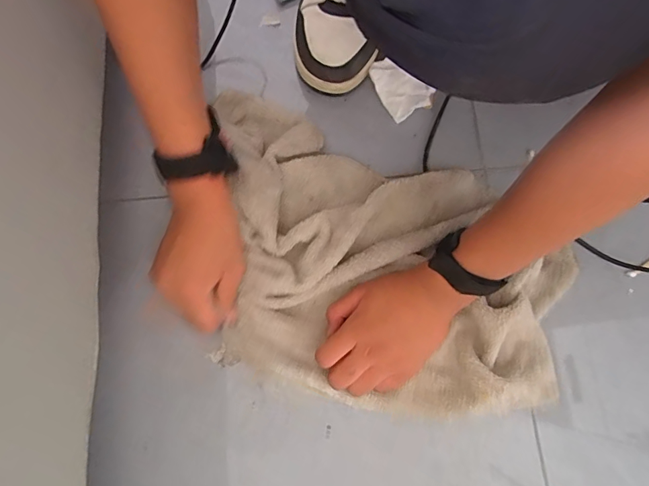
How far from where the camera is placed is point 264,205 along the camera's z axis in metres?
0.450

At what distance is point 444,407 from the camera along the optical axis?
16.66 inches

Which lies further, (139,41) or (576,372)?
(576,372)

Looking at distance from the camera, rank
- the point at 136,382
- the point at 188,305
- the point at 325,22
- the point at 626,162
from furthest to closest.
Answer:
the point at 325,22
the point at 136,382
the point at 188,305
the point at 626,162

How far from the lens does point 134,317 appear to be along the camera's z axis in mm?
470

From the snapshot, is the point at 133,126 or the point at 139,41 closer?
the point at 139,41

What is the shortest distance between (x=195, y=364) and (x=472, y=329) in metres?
0.286

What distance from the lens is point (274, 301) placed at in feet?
1.460

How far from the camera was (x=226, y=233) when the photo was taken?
1.352 feet

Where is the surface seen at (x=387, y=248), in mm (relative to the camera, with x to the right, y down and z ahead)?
(65, 6, 457)

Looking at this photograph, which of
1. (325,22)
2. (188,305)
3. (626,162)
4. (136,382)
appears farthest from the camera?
(325,22)

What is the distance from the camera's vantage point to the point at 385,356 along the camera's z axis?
405 millimetres

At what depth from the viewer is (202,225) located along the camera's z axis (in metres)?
0.398

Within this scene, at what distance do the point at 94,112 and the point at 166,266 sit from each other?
5.99 inches

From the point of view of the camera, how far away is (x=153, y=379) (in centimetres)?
45.4

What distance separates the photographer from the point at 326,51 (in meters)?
0.491

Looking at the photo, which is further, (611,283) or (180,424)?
(611,283)

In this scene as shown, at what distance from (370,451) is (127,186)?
0.378 m

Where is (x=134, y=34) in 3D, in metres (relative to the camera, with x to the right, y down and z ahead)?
(-0.135, -0.149, 0.316)

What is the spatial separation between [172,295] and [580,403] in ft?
1.392

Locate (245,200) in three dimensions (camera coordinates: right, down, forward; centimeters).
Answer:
(-8.0, -4.3, 45.1)

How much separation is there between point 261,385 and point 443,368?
0.182 m

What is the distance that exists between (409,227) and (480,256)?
0.125 metres
